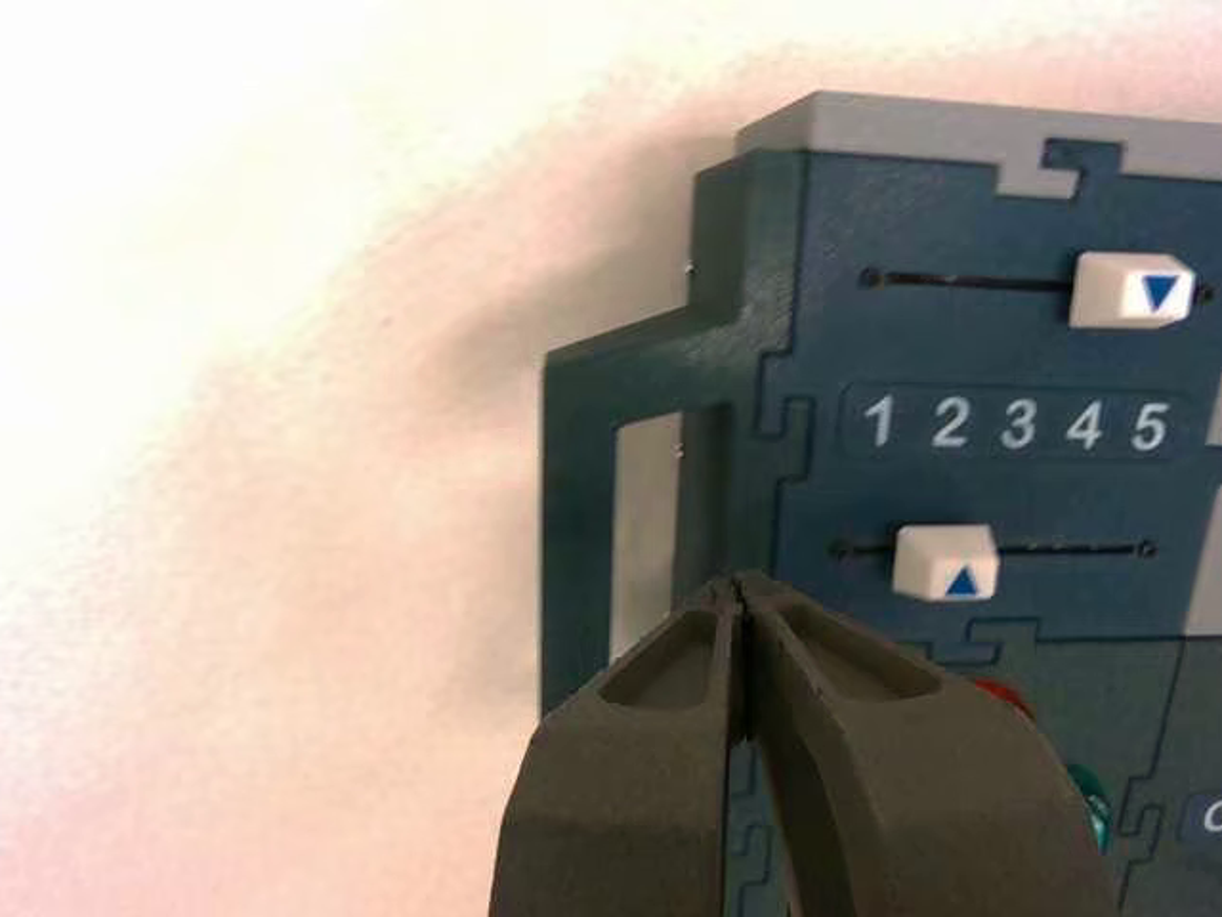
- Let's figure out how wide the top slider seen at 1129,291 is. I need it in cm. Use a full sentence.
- For the top slider seen at 1129,291, the width is 1.4 cm.
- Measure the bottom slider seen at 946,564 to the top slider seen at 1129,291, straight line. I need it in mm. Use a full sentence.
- A straight line from the bottom slider seen at 946,564 to the top slider seen at 1129,291 would be 60 mm long.
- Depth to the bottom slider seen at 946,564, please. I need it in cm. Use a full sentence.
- Along the camera's viewing axis, the bottom slider seen at 946,564 is 16.2 cm out.
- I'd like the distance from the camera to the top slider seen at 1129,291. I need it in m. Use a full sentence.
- From where the picture was taken, the top slider seen at 1129,291 is about 0.148 m away.
